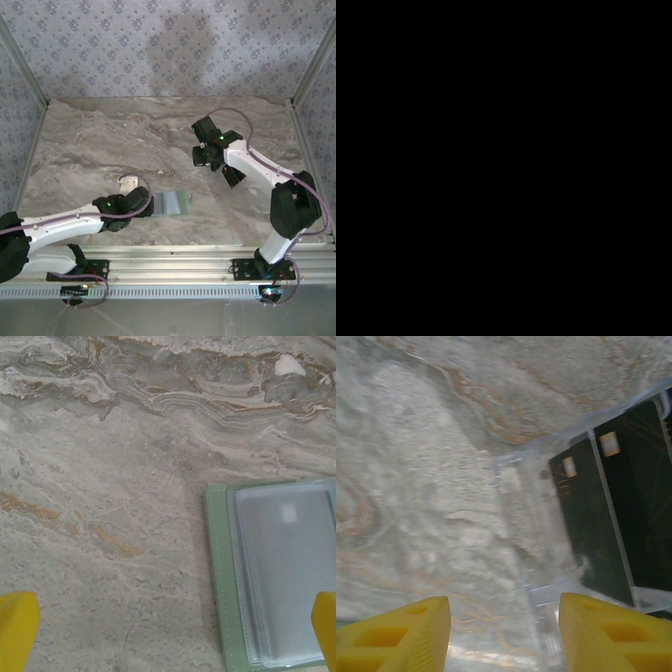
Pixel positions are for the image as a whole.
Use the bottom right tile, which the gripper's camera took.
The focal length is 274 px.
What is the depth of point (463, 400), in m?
0.207
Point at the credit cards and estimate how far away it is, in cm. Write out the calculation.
Pixel: (647, 511)
Opposite edges: (622, 414), (671, 591)
Size in pixels = √((671 - 622)² + (591 - 414)²) = 184 px
Physical size ≈ 8.5 cm
Distance from the camera = focal length · physical size / size in pixels = 274 · 8.5 / 184 = 12.7 cm
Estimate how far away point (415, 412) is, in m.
0.208
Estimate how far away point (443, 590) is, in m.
0.208
